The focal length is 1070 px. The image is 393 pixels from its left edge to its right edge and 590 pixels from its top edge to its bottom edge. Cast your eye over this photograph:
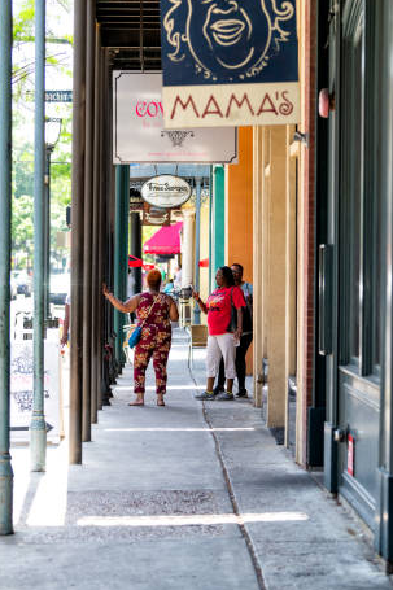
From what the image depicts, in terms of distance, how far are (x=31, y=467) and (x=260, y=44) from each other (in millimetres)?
4143

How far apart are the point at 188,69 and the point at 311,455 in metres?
3.37

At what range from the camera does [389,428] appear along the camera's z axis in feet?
19.1

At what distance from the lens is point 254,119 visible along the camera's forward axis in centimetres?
782

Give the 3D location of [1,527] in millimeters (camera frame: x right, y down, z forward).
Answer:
(-1248, 1489, 6950)

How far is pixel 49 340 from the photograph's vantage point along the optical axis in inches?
411

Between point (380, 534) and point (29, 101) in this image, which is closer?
point (380, 534)

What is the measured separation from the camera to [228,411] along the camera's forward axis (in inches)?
536

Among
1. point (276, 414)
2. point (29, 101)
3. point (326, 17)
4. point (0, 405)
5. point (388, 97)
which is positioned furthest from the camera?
point (29, 101)

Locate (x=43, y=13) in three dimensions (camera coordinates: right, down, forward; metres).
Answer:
(-1.35, -2.49, 9.44)

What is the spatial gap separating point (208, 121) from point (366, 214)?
4.97 ft

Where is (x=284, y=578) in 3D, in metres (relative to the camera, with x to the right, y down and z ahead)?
(0.48, 1.54, 5.83)

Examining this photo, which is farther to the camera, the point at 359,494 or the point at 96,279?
the point at 96,279

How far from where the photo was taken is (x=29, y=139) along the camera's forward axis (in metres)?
59.6

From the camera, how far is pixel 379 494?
6.06 meters

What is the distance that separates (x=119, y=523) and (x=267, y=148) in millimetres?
6746

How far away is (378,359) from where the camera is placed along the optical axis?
6.64 m

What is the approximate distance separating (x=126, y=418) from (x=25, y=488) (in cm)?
441

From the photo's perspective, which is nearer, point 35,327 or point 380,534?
point 380,534

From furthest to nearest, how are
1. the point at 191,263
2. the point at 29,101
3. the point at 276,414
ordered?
1. the point at 191,263
2. the point at 29,101
3. the point at 276,414

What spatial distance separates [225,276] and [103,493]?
6.23m

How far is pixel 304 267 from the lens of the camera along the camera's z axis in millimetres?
9043

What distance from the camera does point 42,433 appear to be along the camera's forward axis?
9321 mm
